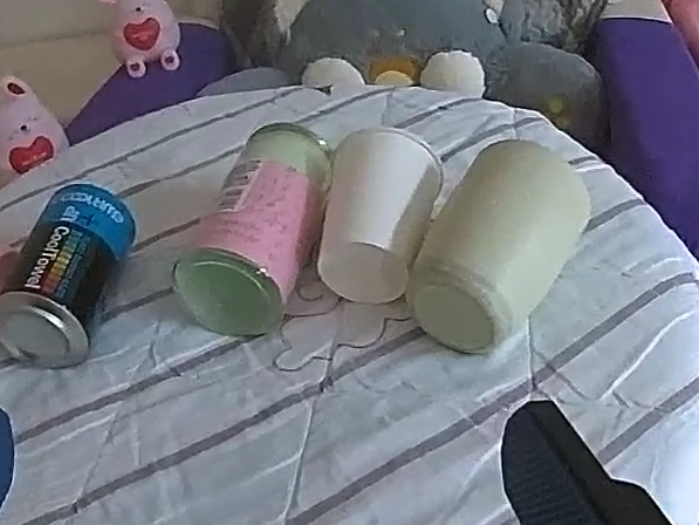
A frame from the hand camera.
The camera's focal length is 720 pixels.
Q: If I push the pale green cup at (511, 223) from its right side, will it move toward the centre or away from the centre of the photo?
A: toward the centre
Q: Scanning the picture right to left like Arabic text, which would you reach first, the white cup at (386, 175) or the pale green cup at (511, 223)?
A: the pale green cup
